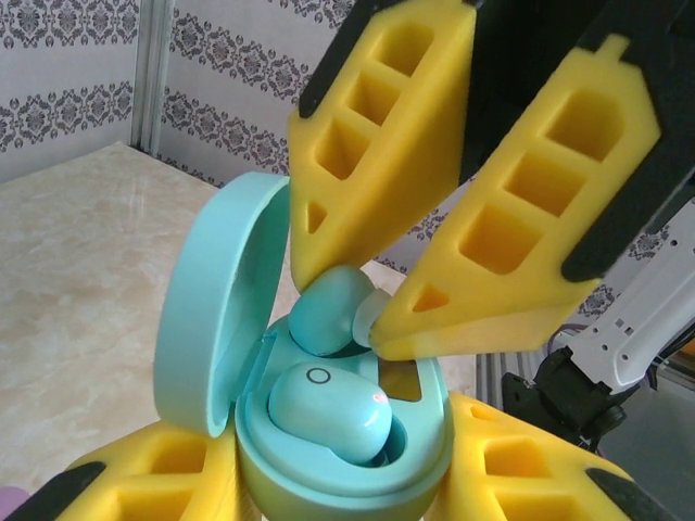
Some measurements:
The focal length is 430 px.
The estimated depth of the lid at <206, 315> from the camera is 6.4 cm.
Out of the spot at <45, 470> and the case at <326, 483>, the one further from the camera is the spot at <45, 470>.
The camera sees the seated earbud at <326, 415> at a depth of 7.1 cm.
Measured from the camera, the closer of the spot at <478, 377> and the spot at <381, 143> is the spot at <381, 143>.
